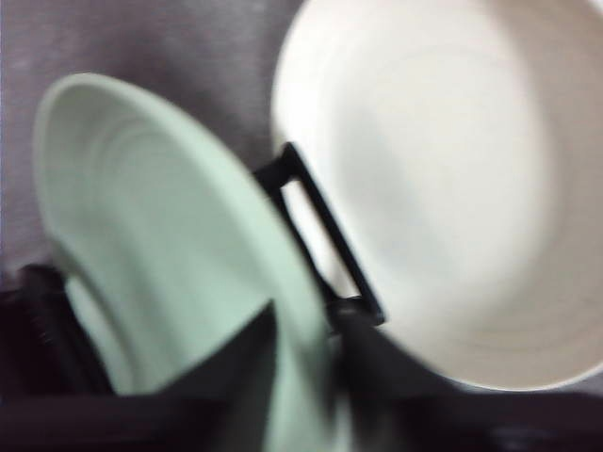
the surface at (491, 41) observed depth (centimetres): 16.8
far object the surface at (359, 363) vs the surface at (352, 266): surface at (352, 266)
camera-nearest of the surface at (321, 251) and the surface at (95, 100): surface at (95, 100)
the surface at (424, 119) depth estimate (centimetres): 20.8
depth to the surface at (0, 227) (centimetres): 27.4
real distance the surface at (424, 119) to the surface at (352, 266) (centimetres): 8.3
